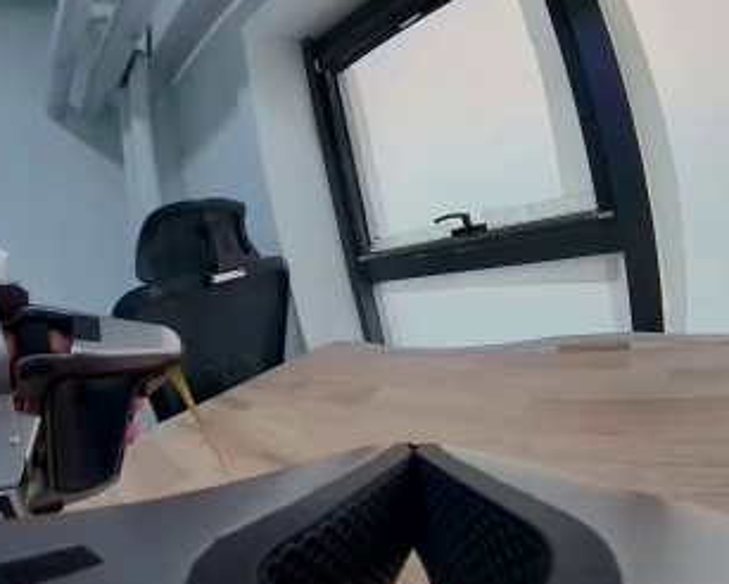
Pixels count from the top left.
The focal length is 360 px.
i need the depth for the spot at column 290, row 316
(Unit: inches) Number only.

43.8

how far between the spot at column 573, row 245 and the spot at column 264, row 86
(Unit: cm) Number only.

105.0

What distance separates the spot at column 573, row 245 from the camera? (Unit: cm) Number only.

77.3

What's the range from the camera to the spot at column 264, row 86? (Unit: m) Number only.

1.061

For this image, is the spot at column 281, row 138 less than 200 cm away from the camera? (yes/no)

Yes

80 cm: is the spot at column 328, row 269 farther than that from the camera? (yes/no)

Yes

